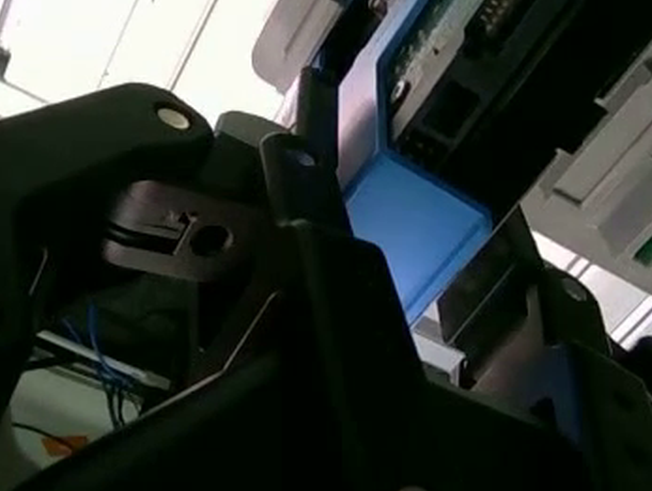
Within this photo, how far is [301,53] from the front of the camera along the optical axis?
232 millimetres

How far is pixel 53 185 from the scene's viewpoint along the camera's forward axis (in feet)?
0.283

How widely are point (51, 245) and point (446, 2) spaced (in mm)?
71

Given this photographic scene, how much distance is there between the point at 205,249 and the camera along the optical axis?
110 mm

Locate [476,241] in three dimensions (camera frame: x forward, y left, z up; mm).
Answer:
(116, -23, 1)

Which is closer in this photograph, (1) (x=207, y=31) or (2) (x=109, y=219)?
(2) (x=109, y=219)

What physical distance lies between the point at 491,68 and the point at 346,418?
5.7cm

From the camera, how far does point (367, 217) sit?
11.6cm

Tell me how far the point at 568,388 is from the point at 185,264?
0.055 meters

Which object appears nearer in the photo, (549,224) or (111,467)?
(111,467)

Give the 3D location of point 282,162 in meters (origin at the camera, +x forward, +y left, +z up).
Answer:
(0.111, 0.006, 0.012)

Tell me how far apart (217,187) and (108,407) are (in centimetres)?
132.6

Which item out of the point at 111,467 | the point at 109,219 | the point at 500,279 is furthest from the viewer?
the point at 500,279

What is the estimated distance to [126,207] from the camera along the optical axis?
0.330 feet

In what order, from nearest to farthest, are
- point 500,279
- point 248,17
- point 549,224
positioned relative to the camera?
point 500,279, point 248,17, point 549,224

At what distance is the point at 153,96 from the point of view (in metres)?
0.109

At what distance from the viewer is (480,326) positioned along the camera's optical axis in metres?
0.129

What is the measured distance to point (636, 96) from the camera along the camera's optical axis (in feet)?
0.811

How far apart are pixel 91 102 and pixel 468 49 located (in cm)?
5.3

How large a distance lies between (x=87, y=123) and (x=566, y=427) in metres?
0.072

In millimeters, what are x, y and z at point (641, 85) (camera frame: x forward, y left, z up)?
(244, -106, 54)

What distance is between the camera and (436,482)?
7.0cm

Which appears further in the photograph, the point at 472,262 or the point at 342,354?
the point at 472,262
